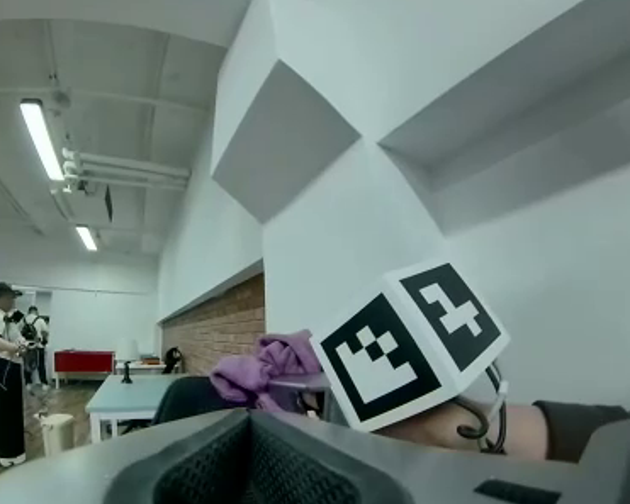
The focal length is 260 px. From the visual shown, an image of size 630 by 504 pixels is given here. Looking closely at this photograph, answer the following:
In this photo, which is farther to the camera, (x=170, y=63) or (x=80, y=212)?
(x=80, y=212)

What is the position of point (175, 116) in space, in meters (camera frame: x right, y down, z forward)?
(-1.235, -1.346, 2.074)

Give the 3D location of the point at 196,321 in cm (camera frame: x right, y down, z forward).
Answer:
(-107.3, 63.5, 210.0)

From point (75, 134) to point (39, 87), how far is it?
0.867 meters

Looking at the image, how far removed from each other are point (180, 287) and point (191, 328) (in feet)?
1.412

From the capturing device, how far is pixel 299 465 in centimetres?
6.7

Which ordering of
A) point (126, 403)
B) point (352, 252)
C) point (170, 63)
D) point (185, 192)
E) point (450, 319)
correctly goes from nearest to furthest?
point (450, 319) < point (352, 252) < point (126, 403) < point (170, 63) < point (185, 192)

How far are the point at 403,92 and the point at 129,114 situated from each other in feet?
8.878

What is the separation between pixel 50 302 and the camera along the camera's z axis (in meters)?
3.023

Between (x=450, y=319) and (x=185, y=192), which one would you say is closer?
(x=450, y=319)

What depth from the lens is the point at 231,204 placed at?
1265 mm

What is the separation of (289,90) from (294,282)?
41.0 cm

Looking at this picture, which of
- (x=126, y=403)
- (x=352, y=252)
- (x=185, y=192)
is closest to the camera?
(x=352, y=252)

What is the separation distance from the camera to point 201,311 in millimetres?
1989

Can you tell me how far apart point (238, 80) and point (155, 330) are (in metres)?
4.734

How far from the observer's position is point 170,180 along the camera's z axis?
2475mm

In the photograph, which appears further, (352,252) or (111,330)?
(111,330)

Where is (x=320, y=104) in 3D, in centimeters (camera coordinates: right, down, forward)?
(1.9, -27.1, 45.5)

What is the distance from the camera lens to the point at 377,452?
0.072m

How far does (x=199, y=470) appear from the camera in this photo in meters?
0.058

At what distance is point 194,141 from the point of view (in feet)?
7.930

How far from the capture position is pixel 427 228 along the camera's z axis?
0.493 meters

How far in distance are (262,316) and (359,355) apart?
1.073 metres
